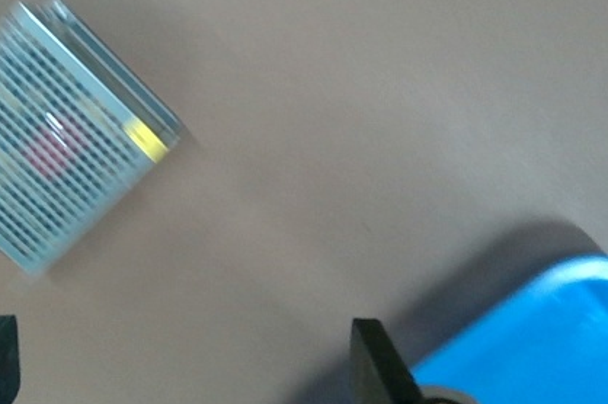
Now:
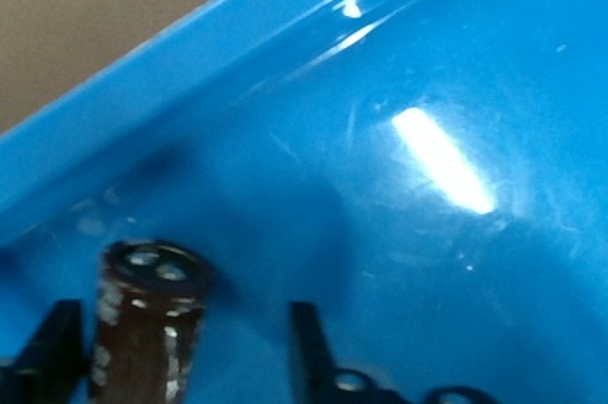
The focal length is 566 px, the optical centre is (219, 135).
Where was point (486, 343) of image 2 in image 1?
out of view
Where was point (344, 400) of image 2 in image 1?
on the gripper
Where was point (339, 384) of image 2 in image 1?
on the gripper
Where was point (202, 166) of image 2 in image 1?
out of view
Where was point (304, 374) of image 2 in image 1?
on the gripper
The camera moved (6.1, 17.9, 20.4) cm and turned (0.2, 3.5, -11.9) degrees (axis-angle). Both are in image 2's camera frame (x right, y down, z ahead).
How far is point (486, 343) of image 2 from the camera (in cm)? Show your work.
Same point in image 1: out of view, so can't triangulate
Estimated depth ≈ 15.7 cm
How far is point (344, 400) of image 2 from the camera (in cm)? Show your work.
Same point in image 1: it moves with the camera, so can't triangulate
Estimated depth ≈ 10.9 cm
